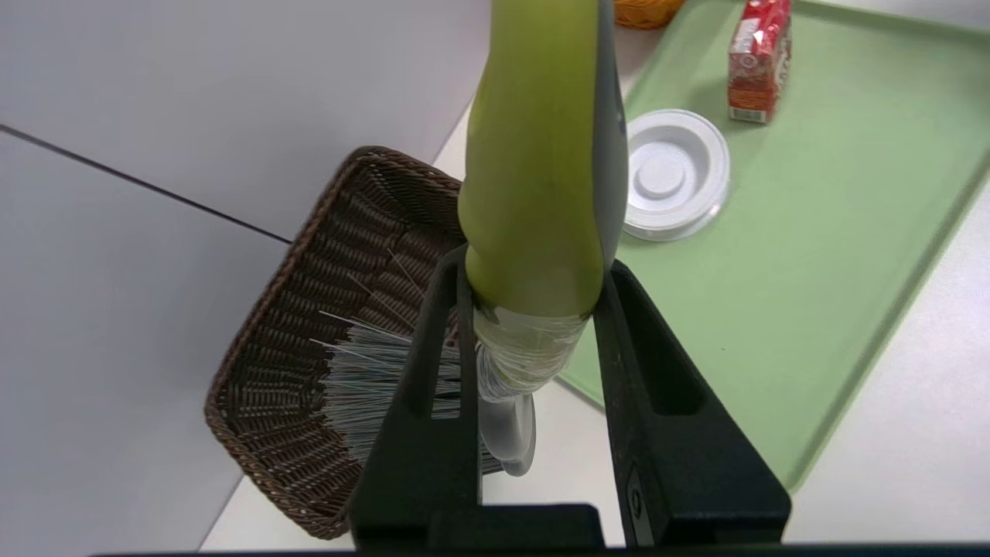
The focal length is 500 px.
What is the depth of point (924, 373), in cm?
33.4
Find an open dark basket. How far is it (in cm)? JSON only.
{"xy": [310, 309], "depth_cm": 48.3}
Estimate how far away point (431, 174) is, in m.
0.423
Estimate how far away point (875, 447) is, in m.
0.335
